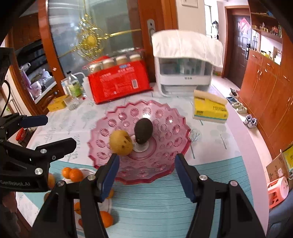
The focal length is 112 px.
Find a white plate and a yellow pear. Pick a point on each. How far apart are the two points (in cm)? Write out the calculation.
White plate: at (86, 172), depth ≈ 28.6 cm
Yellow pear: at (121, 143), depth ≈ 27.4 cm
Gap in the image plane ≈ 15.8 cm
Depth gap = 28.6 - 27.4 = 1.2 cm
Total distance = √(gap in the image plane² + depth gap²) = √(15.8² + 1.2²) = 15.8 cm
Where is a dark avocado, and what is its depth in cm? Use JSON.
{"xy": [143, 130], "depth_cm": 31.7}
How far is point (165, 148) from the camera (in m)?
0.302
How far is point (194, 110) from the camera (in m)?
0.370
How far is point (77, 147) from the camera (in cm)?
35.4
